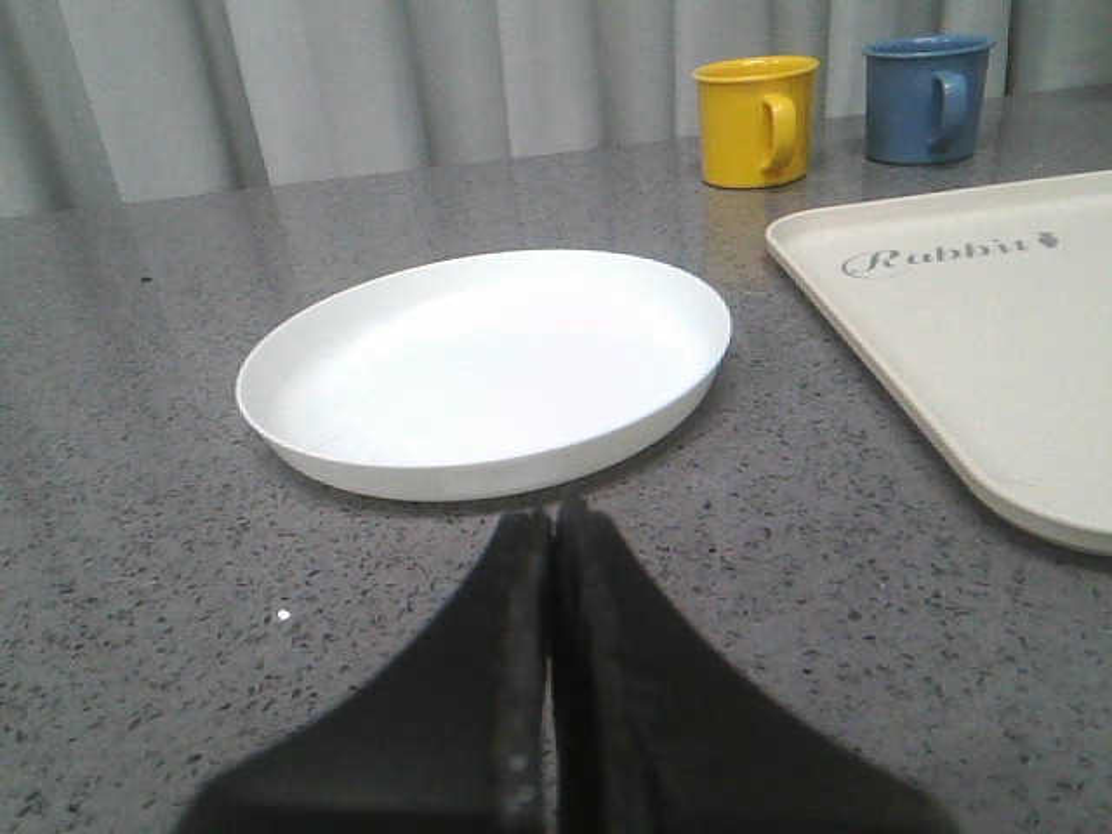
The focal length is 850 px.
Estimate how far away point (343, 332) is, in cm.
37.4
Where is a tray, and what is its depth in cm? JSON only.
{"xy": [970, 294], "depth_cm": 34.7}
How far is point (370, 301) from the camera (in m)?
0.39
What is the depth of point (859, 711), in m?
0.18
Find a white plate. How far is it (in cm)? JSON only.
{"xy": [508, 372], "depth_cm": 33.8}
